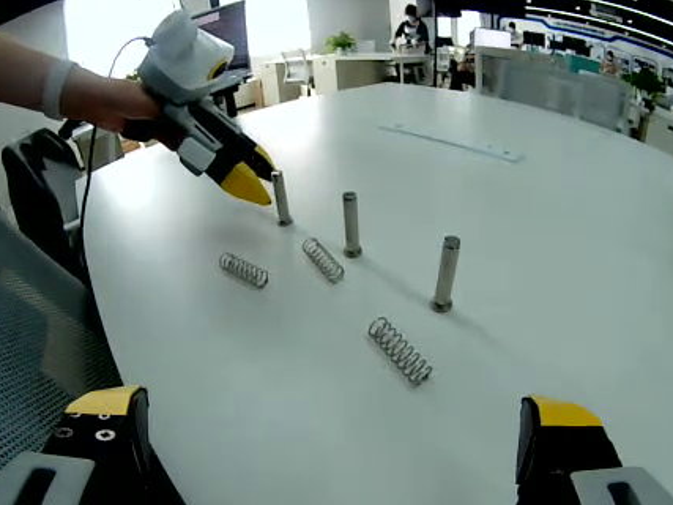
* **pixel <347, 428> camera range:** 17.0 cm
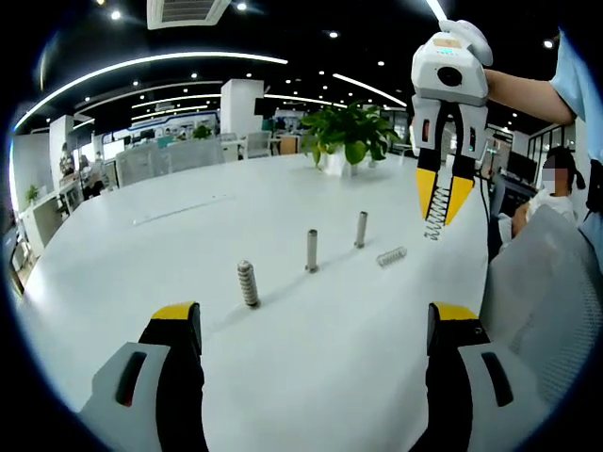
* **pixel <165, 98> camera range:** 402.3 cm
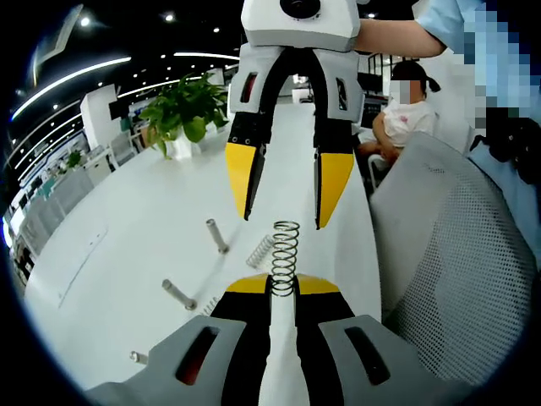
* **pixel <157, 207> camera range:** 35.2 cm
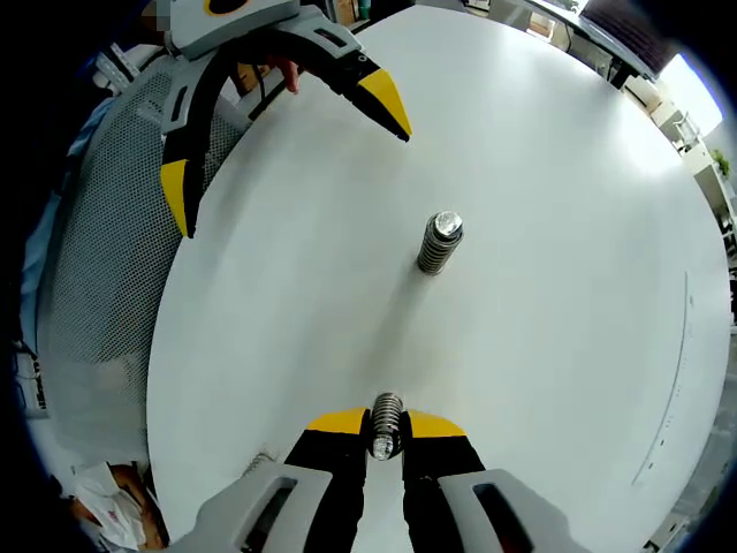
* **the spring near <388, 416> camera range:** 9.8 cm
